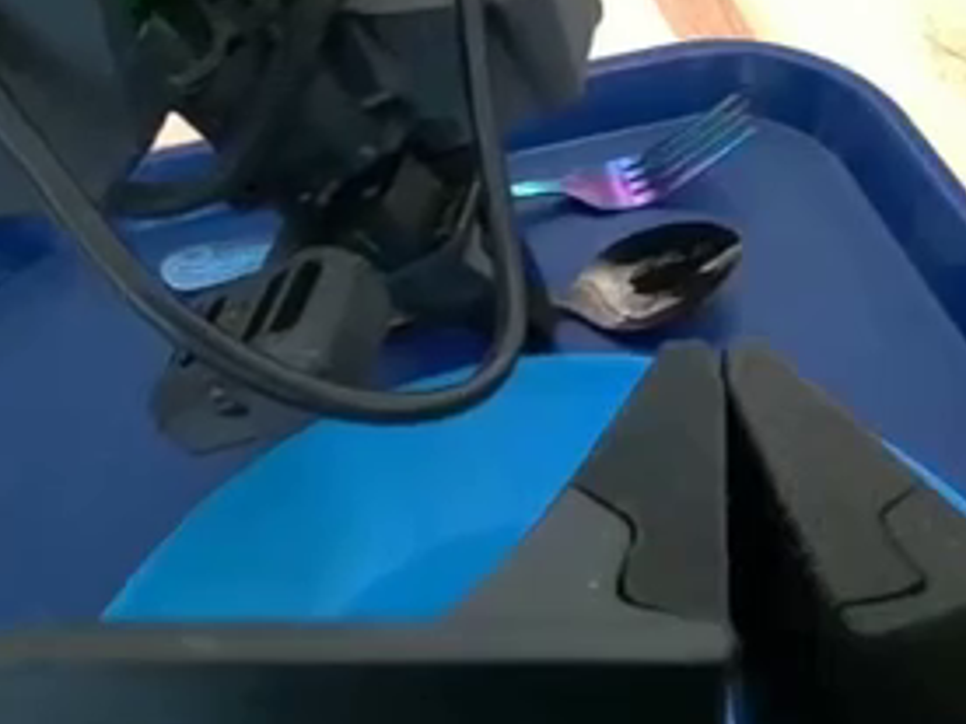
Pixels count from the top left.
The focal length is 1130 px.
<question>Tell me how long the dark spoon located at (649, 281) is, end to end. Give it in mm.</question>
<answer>About 59 mm</answer>
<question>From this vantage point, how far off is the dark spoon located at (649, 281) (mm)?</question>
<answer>About 368 mm</answer>
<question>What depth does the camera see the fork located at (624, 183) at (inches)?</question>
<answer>About 16.0 in</answer>
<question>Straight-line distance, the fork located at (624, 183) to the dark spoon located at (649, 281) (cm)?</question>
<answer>About 5.1 cm</answer>
